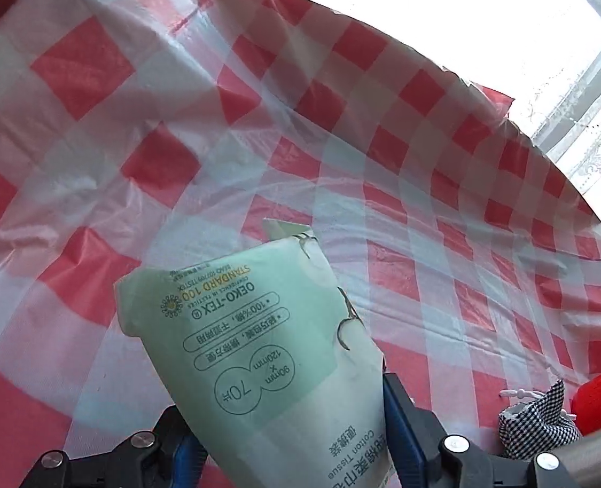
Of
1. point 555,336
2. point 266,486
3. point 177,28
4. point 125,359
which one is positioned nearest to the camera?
point 266,486

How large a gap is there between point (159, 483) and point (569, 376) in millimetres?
503

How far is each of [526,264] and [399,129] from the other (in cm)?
29.7

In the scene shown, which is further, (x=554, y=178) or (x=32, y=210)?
(x=554, y=178)

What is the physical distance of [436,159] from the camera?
459 millimetres

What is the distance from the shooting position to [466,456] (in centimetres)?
6.2

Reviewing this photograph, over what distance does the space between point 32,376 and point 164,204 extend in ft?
0.511

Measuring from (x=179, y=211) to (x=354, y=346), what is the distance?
0.599ft

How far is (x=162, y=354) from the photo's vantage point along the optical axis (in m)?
0.075

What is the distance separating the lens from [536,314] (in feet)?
1.252

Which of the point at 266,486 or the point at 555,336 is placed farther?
the point at 555,336

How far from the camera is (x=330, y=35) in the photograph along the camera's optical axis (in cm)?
37.2

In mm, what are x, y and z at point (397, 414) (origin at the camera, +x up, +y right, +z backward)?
(-51, 30, -87)

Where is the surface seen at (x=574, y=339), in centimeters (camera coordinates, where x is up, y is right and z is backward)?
(-13.3, 44.5, -38.0)

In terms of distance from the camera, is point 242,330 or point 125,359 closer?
point 242,330

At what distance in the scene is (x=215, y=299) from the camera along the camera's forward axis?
8.6 centimetres

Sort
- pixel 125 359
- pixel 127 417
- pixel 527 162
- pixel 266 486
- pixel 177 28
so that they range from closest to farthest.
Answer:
1. pixel 266 486
2. pixel 127 417
3. pixel 125 359
4. pixel 177 28
5. pixel 527 162

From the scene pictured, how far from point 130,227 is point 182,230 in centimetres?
3.9

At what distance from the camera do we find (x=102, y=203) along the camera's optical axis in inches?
7.78

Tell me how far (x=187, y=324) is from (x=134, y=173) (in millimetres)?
188

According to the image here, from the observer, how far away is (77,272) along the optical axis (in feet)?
0.529

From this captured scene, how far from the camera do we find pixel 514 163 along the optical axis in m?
0.449

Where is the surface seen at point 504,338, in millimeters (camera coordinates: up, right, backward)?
(-96, 227, -303)
